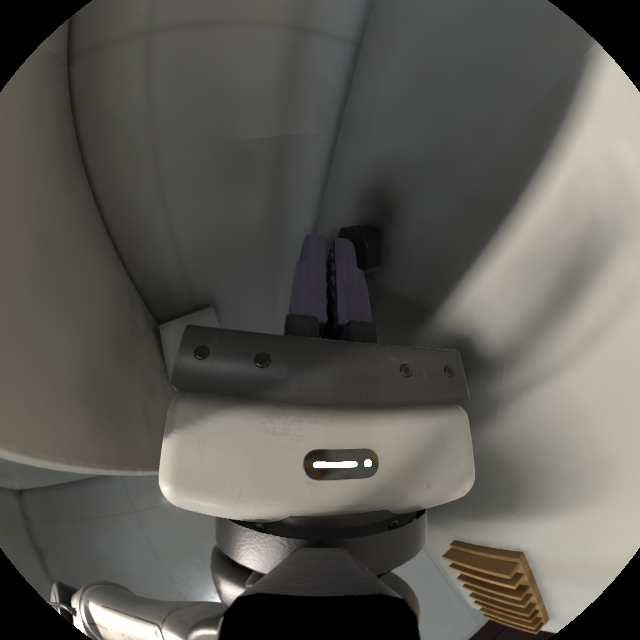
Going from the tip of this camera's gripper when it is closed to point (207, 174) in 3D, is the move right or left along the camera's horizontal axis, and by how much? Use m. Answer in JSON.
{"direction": "left", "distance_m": 0.070}

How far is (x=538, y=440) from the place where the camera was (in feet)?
0.227

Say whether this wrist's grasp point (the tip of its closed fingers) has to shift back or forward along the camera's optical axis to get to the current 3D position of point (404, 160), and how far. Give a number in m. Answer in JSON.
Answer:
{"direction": "back", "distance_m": 0.032}

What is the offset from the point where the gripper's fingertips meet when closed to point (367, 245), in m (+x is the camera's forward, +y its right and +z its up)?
(-0.004, 0.025, 0.010)

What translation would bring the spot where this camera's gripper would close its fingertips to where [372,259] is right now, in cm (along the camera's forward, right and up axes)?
(0.2, 2.8, 0.3)

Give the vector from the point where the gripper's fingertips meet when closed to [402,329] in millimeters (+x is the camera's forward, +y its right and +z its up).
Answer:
(16, 51, -37)

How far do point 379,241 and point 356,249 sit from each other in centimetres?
1.4

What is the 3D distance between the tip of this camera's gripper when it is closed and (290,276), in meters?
0.117

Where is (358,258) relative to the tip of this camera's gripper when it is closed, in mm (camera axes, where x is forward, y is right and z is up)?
(6, 21, 5)

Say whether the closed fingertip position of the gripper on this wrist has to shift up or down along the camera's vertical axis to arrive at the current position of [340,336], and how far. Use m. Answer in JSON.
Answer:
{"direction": "down", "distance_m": 0.038}

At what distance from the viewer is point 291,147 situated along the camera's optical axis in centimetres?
12.6

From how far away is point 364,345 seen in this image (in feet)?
0.235

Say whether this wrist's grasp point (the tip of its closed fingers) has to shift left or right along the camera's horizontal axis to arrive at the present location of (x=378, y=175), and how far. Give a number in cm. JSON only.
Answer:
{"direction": "right", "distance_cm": 3.2}

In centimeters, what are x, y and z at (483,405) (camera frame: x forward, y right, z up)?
(10.0, 8.7, -4.6)

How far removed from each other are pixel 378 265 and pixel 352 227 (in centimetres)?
2.7

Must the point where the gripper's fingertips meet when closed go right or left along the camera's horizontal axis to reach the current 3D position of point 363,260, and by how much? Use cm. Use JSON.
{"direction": "right", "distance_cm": 2.3}

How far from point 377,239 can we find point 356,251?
0.047 ft

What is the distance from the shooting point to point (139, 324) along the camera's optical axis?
13.4 centimetres

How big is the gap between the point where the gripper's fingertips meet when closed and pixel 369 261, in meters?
0.027

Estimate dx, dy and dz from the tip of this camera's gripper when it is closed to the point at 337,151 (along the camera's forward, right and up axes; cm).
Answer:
(0.6, 1.0, 8.4)
